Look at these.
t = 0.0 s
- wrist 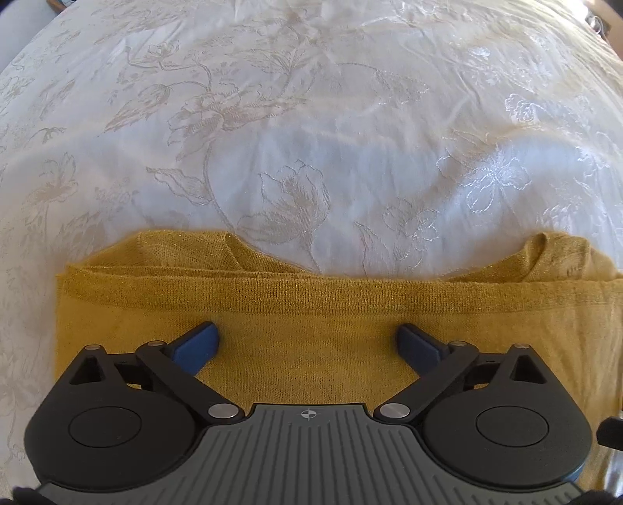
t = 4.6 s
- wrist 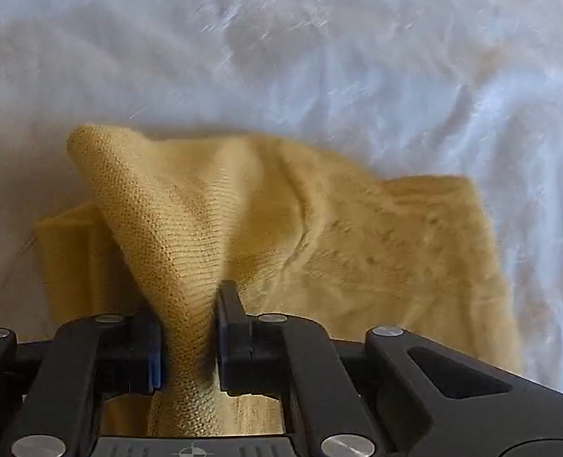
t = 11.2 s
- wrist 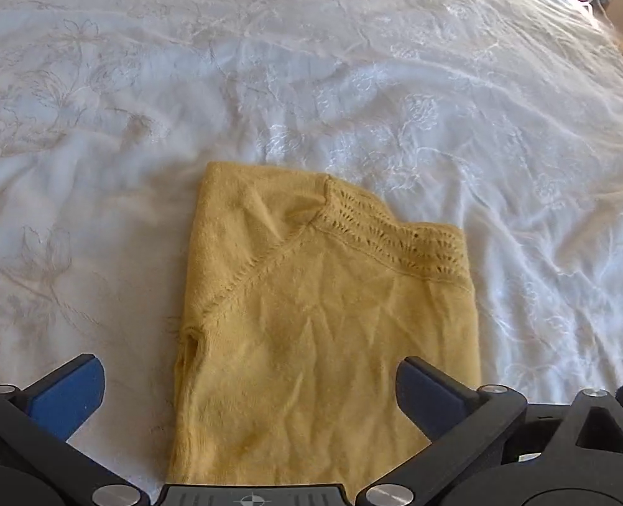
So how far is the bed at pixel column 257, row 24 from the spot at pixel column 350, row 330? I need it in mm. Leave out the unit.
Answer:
392
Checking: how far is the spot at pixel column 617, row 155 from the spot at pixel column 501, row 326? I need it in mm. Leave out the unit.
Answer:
436
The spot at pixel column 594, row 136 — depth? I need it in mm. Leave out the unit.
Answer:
613
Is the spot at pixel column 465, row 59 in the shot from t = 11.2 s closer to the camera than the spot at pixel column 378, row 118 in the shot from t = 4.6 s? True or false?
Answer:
False
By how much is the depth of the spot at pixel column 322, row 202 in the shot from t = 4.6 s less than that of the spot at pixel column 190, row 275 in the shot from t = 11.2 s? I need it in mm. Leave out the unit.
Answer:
74
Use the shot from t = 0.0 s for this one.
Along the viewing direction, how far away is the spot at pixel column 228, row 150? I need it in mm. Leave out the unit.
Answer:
160
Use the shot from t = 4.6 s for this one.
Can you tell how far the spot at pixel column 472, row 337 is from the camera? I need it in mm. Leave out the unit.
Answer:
220
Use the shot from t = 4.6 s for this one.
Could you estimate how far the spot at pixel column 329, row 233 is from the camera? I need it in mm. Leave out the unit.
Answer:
201
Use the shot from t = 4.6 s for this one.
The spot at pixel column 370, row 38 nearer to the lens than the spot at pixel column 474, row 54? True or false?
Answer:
True
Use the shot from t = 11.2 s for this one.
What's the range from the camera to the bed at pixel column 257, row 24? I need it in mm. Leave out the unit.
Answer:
500
